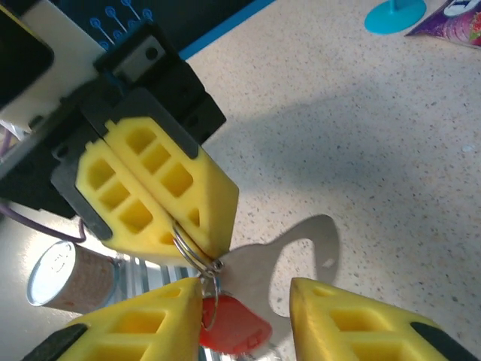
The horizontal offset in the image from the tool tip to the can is 19 centimeters to the left.
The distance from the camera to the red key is 12 centimeters.
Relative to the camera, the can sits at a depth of 32 centimeters.
